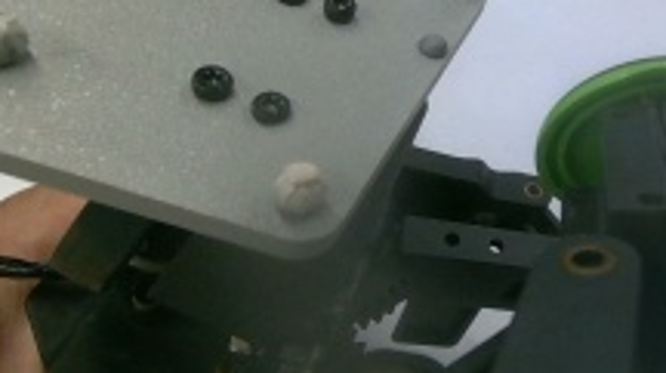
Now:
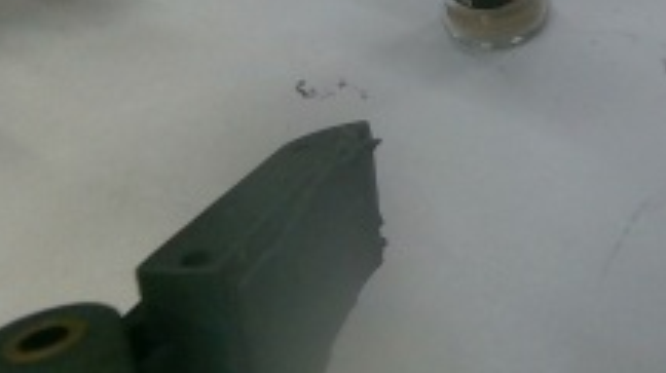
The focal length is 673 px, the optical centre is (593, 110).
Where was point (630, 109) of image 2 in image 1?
out of view
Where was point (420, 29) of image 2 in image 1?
out of view
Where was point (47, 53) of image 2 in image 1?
out of view
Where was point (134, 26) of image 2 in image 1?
out of view
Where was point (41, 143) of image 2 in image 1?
out of view
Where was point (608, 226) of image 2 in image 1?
out of view
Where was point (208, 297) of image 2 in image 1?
on the gripper
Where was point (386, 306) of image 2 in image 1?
out of view
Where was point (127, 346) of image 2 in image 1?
on the gripper
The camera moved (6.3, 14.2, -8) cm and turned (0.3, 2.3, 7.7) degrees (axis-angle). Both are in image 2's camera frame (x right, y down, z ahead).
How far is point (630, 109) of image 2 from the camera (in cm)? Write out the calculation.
In image 1: out of view, so can't triangulate
Estimated depth ≈ 21.7 cm
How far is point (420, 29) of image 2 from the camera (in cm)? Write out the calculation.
In image 1: out of view, so can't triangulate
Estimated depth ≈ 26.4 cm
